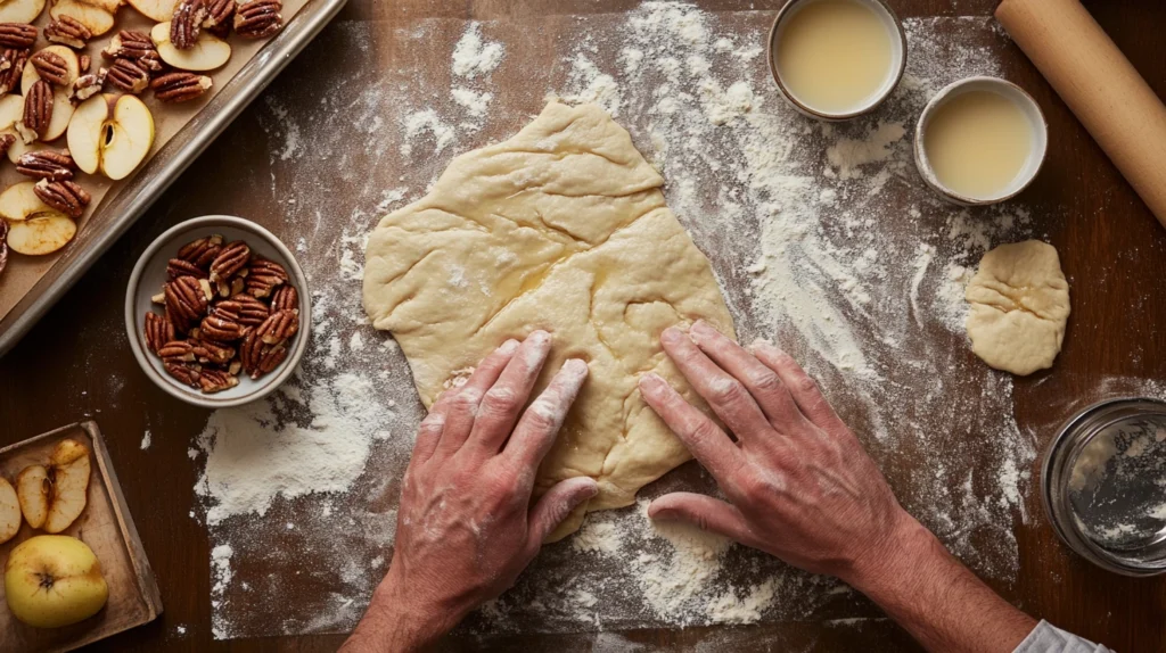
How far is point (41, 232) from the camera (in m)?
0.79
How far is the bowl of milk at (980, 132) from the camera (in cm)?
80.8
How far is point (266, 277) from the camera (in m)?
0.79
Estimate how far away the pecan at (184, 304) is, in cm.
78.3
